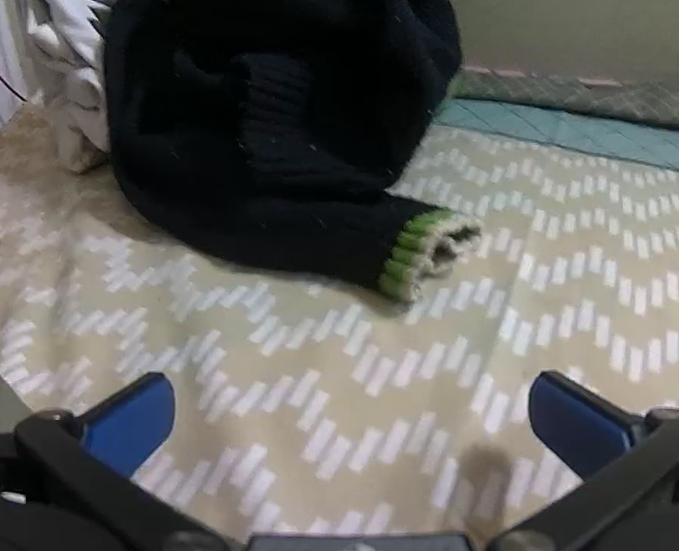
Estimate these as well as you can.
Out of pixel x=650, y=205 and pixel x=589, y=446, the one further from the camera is pixel x=650, y=205.
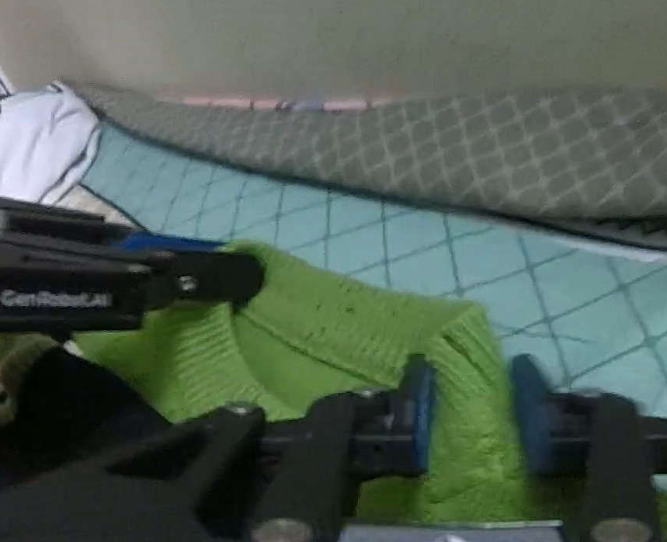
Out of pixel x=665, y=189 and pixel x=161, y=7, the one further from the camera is pixel x=161, y=7.
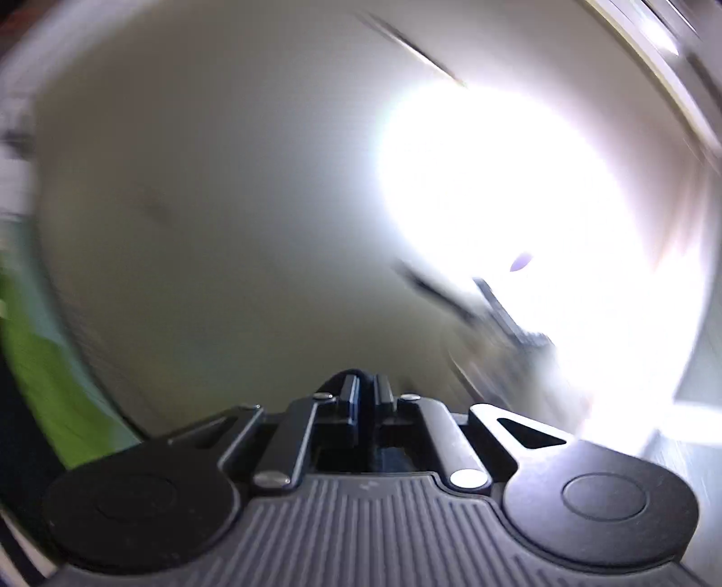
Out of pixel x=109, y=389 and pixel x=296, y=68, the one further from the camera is pixel x=296, y=68.
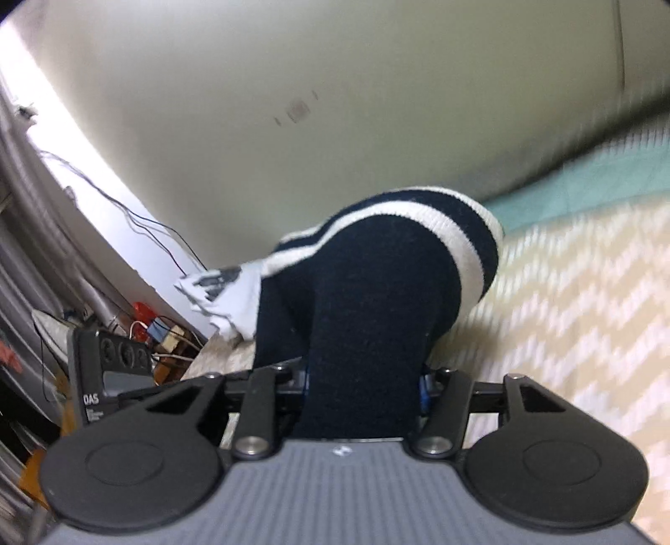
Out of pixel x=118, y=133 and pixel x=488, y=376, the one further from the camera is pixel x=118, y=133.
